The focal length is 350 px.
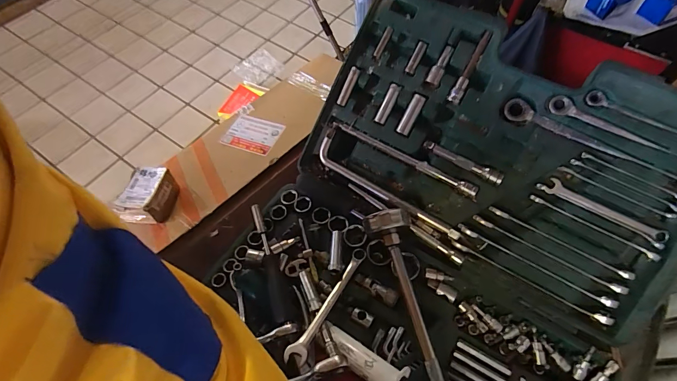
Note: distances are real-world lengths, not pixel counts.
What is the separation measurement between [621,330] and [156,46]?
2.661m

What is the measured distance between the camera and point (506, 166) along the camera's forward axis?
1.667 ft

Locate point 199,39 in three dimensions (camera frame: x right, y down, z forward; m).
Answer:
(-0.886, -0.965, 2.274)

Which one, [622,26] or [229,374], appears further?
[622,26]

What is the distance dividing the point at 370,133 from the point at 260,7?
222.7cm

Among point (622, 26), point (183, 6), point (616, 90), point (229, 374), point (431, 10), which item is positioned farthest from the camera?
point (183, 6)

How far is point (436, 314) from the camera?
0.483m

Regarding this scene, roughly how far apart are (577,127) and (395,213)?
28.1cm

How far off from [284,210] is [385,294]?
20.7 centimetres

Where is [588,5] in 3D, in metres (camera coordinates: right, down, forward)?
(0.689, -0.509, 0.940)

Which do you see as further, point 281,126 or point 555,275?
point 281,126

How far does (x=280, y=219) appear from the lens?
0.566 m

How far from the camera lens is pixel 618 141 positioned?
0.463 meters

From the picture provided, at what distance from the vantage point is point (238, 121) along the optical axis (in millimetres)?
1082

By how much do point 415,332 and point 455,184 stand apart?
0.711ft

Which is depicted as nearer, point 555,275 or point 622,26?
point 555,275

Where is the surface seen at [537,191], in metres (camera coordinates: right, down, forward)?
(0.287, 0.001, 0.497)

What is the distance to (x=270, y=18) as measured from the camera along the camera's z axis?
2336 millimetres

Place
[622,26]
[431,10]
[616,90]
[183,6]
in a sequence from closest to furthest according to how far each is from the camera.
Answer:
[616,90]
[431,10]
[622,26]
[183,6]

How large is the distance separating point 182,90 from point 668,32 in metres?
2.074

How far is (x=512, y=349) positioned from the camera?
0.454m

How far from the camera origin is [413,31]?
0.539 meters

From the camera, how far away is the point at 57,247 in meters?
0.153
